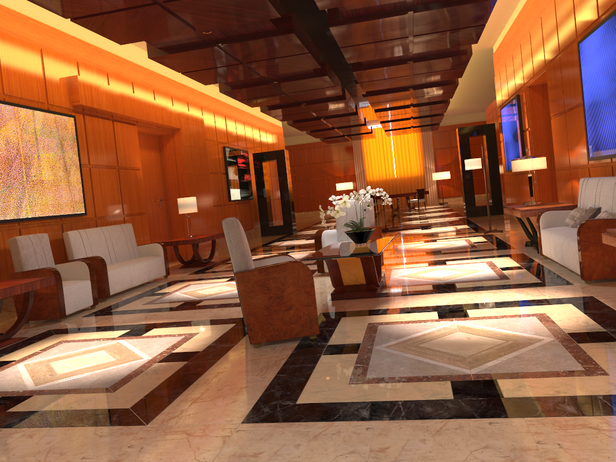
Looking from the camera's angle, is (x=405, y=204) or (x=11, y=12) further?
(x=405, y=204)

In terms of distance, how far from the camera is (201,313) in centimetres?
539

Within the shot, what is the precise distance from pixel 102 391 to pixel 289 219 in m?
12.4

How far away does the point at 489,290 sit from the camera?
5.06 meters

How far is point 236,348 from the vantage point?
3959mm

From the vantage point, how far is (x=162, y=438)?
253 cm

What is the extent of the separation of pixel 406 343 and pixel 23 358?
10.2 feet

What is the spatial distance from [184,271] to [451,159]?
19.3m

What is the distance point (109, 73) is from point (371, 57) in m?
4.39

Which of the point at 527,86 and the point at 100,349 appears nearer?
the point at 100,349

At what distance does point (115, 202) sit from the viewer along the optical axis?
28.3 ft

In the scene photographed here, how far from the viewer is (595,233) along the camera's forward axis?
15.7 feet

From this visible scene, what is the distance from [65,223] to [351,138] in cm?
1613

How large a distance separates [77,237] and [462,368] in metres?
5.67

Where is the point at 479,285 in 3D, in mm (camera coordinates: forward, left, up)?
(5329, -1711, -757)

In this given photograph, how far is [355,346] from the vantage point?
370cm

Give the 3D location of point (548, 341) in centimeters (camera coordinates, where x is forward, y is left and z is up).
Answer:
(335, -151, -83)

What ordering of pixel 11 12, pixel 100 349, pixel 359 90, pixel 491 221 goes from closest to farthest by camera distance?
pixel 100 349 < pixel 11 12 < pixel 491 221 < pixel 359 90

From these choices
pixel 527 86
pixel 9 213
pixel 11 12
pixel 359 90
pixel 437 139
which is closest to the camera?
pixel 9 213

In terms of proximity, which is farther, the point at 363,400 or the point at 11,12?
the point at 11,12

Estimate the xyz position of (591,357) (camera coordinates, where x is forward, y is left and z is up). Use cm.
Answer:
(300, -159, -83)

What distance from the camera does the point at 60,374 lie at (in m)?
3.77

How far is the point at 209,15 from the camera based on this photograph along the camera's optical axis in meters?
6.20
